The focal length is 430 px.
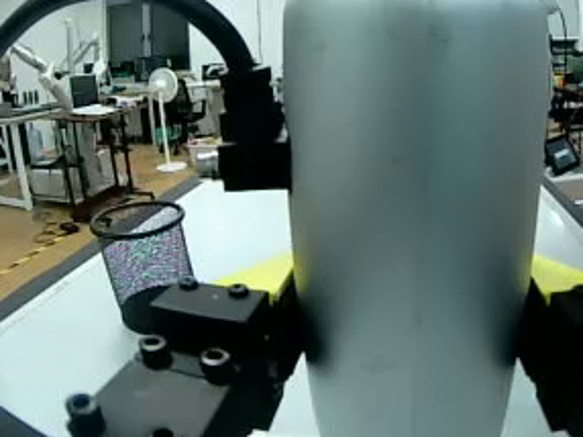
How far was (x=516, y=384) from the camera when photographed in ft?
0.81

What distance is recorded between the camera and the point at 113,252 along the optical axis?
0.34 m

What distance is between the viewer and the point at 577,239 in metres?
0.41

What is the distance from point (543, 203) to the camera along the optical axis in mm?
527

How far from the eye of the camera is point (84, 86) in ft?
9.06

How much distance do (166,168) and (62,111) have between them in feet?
5.03

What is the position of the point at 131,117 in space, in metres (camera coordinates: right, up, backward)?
(-2.276, 1.229, -5.620)

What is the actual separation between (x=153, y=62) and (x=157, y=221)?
569.3 cm

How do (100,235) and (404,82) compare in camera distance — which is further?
(100,235)

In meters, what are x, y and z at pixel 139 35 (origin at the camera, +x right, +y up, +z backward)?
(-2.255, 2.326, -5.410)

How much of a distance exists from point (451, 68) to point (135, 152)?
18.067 feet

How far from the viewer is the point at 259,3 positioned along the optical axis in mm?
5014

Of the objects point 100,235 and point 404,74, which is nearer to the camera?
point 404,74

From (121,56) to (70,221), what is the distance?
364.7 centimetres

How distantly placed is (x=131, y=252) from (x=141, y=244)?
0.01m

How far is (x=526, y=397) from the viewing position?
231 millimetres

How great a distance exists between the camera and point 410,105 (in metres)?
0.06

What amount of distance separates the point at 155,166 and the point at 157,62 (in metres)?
1.85

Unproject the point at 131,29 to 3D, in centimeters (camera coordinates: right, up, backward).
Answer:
(-242.2, 243.2, -544.6)

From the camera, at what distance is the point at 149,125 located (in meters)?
5.55
